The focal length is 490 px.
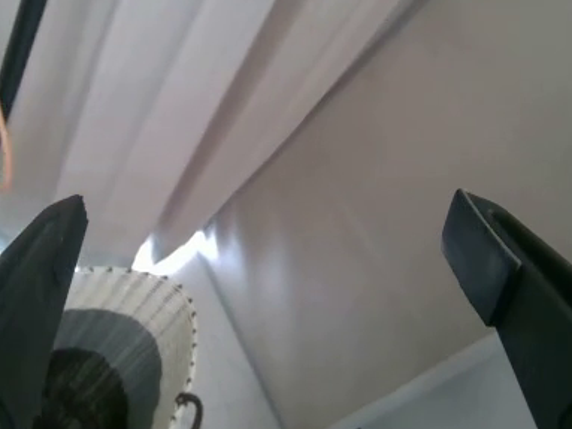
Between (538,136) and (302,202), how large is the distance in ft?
2.076

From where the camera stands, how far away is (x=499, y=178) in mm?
1114

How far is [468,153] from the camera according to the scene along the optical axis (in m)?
1.159

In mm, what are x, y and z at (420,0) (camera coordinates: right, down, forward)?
(332, -534, 1242)

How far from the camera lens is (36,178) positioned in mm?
1033

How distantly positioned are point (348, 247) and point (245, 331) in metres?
0.484

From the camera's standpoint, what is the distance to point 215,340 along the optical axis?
1509mm

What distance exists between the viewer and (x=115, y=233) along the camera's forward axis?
4.357ft

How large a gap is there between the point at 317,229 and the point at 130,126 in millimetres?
624

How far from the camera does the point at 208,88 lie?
108.0 cm

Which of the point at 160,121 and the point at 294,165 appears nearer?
the point at 160,121

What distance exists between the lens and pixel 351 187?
4.447 ft

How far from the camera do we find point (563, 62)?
41.10 inches

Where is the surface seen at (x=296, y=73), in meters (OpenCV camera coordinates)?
(0.023, -0.349, 1.209)

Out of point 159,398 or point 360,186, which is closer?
point 159,398

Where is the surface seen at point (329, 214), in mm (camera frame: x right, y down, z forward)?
(120, 0, 1399)

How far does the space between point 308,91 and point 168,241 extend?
0.636 meters

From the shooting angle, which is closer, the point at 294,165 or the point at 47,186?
the point at 47,186

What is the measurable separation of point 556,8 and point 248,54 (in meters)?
0.645

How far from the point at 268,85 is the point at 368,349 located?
2.380 ft

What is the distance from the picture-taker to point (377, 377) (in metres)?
1.271
